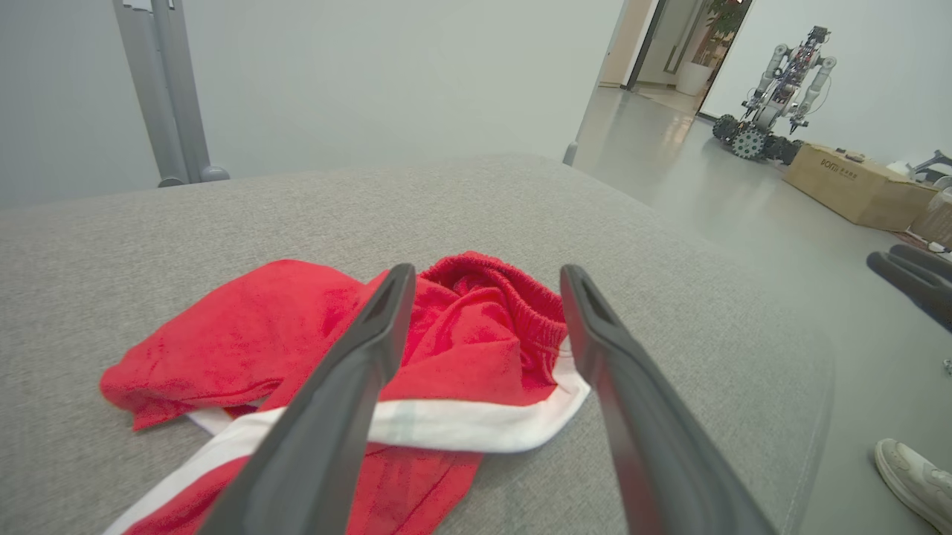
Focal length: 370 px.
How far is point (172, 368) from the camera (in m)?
0.136
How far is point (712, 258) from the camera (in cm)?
39.4
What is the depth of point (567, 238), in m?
0.351
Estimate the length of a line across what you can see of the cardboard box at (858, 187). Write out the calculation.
Actual size ≈ 29.9 cm
Opposite edges: (845, 218), (871, 161)
Apparent size = √((871 − 845)² + (218 − 161)²) = 63 px
